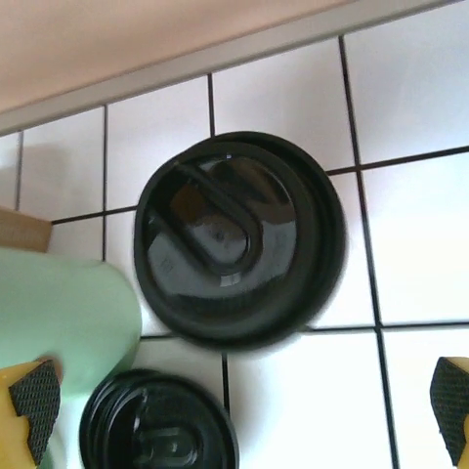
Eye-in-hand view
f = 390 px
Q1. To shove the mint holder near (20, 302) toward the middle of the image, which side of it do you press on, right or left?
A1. left

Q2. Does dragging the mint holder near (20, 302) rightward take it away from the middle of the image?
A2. no

